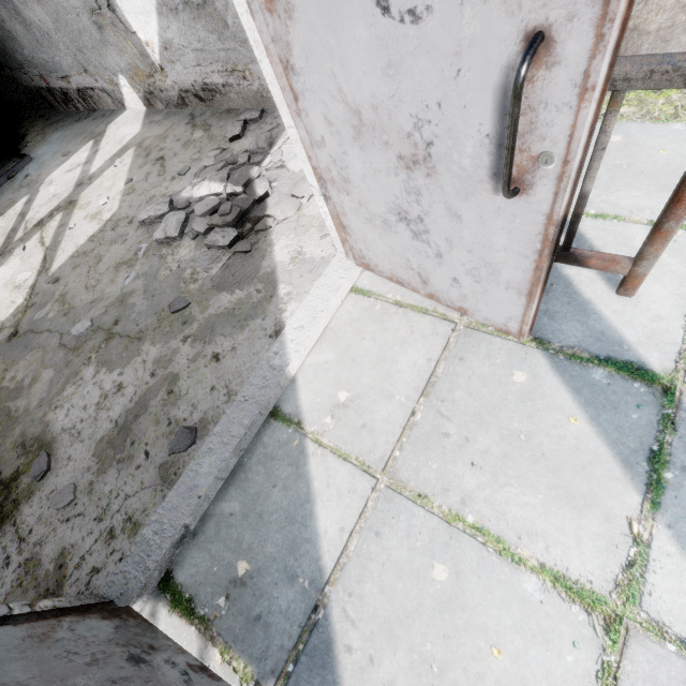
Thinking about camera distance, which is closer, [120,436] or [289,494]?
[289,494]

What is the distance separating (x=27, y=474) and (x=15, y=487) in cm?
10

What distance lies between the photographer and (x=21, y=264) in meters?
3.90

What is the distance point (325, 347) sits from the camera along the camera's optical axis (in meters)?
2.23

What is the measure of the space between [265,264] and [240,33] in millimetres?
2687

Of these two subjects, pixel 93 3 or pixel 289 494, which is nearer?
pixel 289 494

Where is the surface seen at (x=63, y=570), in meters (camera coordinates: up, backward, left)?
(-1.24, -1.87, 1.52)

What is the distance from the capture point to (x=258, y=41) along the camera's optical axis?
1446 mm

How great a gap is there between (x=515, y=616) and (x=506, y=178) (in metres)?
1.60

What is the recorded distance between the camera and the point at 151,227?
3467 millimetres

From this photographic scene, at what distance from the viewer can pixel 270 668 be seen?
1.47 metres

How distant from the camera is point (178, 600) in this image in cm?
172

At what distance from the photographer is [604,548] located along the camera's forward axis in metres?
1.36

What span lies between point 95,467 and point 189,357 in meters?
0.87

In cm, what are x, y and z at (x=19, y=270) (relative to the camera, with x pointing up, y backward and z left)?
(81, -384, 361)

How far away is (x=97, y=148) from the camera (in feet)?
16.8

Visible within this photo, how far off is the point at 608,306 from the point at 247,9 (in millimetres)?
2175

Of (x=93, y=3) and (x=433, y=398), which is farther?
(x=93, y=3)

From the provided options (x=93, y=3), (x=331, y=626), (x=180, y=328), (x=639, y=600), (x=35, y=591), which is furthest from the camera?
(x=93, y=3)

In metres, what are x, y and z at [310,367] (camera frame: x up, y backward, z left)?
(-0.15, -2.19, 0.21)

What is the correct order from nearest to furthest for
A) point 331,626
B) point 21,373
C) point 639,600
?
point 639,600
point 331,626
point 21,373

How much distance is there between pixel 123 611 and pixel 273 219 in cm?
267

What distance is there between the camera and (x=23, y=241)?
4.20m
